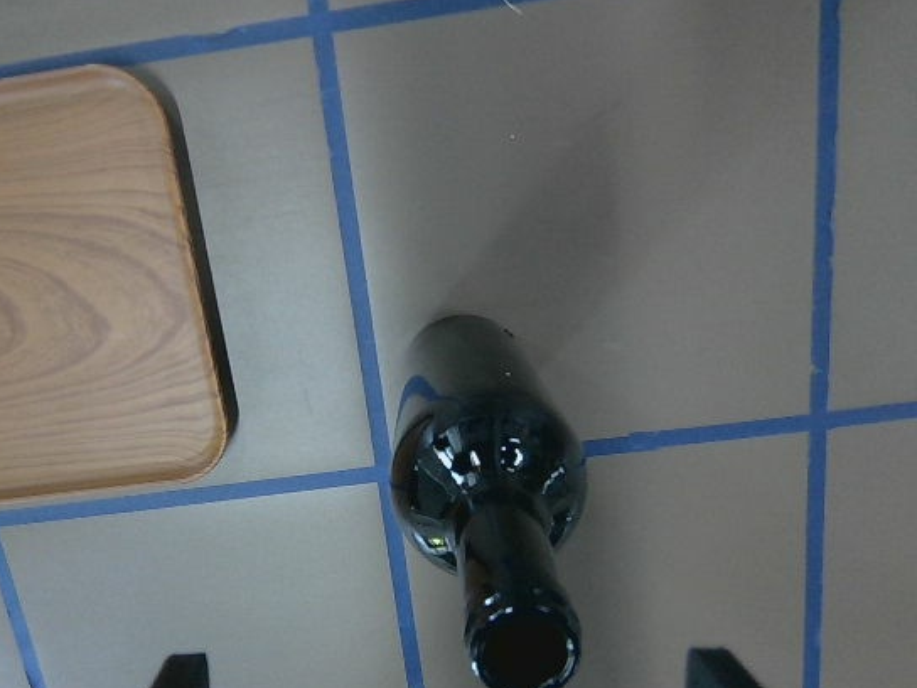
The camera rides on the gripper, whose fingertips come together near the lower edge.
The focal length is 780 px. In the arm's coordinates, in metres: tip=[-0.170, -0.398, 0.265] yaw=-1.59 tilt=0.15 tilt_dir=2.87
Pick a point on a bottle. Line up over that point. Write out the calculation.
Bottle: pixel (487, 462)
Spot straight below the gripper: (432, 472)
Gap right in the picture ~ 0.019 m
Gap up in the picture ~ 0.004 m
Picture right, in the arm's axes = (cos(yaw), sin(yaw)) = (cos(-1.59), sin(-1.59)) = (-0.019, -1.000)
Picture up, in the arm's axes = (-sin(yaw), cos(yaw)) = (1.000, -0.019)
Move = gap right * picture right + gap up * picture up = 0.019 * (-0.019, -1.000) + 0.004 * (1.000, -0.019) = (0.004, -0.019) m
New position = tip + move = (-0.170, -0.398) + (0.004, -0.019) = (-0.166, -0.417) m
Length of the move = sqrt(0.004**2 + (-0.019)**2) = 0.019 m
Already lined up (within 0.02 m)? 0.019 < 0.02, so yes
